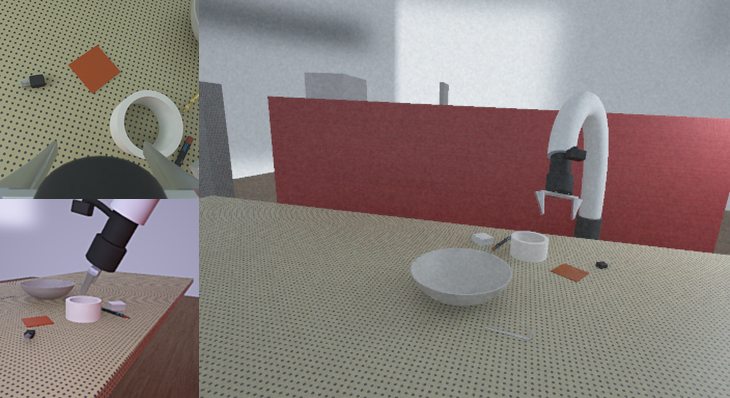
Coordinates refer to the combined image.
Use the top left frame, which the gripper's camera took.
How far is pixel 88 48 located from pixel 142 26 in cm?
12.1

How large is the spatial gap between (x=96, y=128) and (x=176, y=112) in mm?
120

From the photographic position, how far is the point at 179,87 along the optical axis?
0.28 m

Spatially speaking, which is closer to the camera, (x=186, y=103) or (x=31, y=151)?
(x=31, y=151)

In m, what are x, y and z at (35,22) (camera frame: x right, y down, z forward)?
(-0.116, -0.139, 0.275)

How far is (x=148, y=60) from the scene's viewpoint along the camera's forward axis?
28.8 cm

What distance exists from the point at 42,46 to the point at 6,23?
0.244ft

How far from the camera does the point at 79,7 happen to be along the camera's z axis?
0.29 m

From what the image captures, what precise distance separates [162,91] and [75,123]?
0.16m

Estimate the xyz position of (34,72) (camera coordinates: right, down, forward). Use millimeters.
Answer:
(-107, -44, 253)

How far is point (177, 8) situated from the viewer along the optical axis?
329 mm

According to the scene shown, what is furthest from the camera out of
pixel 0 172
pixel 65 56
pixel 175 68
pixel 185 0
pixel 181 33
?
pixel 185 0

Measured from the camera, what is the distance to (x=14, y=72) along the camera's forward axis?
249mm

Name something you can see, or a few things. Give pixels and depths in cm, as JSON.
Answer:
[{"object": "tile", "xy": [94, 69], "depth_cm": 26.7}, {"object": "plug", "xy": [33, 81], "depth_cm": 23.7}]

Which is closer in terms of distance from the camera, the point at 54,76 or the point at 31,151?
the point at 31,151

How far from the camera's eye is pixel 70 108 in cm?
24.7

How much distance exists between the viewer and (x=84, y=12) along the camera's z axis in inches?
11.57

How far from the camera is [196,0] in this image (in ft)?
0.97
